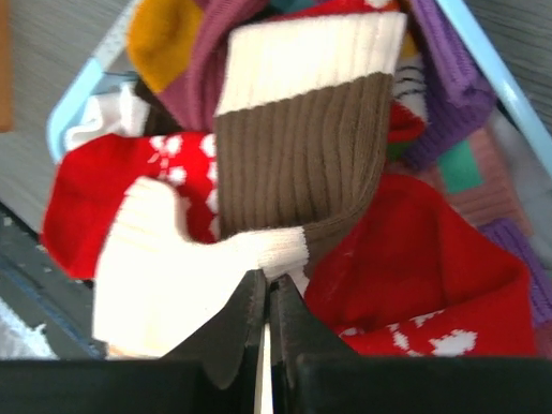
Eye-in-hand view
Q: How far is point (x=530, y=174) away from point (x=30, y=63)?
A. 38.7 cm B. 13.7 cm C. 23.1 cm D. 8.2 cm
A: A
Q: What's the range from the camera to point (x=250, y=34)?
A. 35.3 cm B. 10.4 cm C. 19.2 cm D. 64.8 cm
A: C
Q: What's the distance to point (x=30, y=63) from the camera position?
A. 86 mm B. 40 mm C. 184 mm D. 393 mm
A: D
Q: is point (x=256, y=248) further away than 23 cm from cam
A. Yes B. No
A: B
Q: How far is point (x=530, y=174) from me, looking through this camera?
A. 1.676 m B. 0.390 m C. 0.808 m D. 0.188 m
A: D
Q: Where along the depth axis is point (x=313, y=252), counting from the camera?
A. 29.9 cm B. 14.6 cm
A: B
